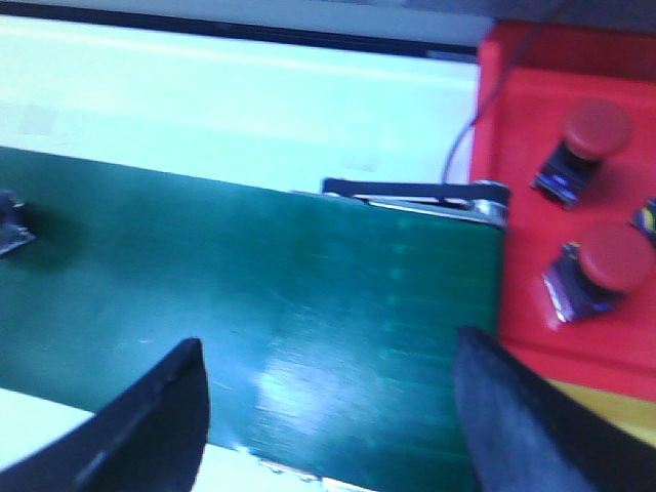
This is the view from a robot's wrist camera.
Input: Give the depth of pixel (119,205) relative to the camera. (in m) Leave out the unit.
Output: 0.317
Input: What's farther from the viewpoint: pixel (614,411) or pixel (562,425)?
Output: pixel (614,411)
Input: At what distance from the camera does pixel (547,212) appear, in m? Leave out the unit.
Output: 0.359
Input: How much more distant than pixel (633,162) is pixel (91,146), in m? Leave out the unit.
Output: 0.056
